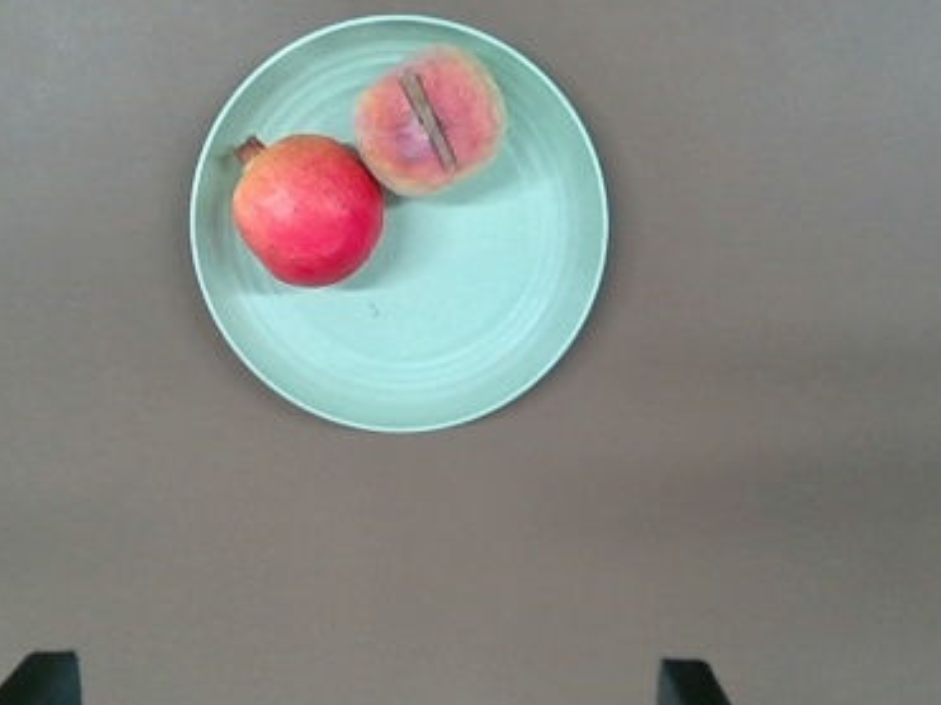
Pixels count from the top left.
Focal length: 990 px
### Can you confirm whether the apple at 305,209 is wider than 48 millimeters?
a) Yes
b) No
a

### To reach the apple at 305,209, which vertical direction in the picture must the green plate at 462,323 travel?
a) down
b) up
b

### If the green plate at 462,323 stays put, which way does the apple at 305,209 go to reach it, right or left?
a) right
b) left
a

